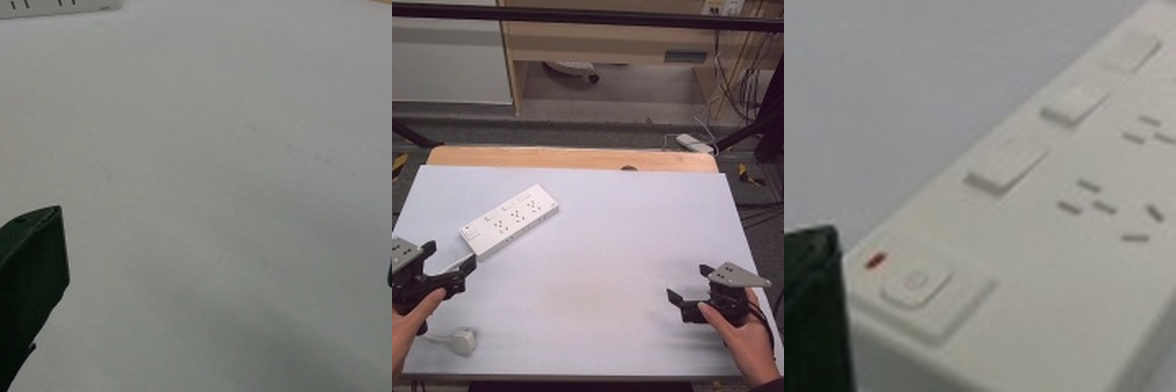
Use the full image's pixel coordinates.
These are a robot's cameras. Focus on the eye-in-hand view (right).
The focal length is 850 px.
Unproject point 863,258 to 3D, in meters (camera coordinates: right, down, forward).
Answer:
(-0.031, 0.017, 0.242)

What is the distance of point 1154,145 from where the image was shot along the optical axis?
0.936ft

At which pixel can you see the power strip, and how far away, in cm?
(1088, 226), 25.5 cm

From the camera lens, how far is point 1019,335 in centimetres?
22.3

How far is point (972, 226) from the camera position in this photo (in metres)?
0.254

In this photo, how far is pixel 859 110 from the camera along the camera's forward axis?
1.119ft

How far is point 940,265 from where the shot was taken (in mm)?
241

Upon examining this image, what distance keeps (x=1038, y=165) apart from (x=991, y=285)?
5.6cm

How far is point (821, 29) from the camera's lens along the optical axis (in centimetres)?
38.8

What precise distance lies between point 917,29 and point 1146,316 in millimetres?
207

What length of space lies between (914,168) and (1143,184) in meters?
0.089

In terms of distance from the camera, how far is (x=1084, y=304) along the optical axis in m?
0.231

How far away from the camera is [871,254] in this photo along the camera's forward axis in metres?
0.244

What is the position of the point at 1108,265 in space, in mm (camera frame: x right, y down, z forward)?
(38, 20, 243)

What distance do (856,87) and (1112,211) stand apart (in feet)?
0.453
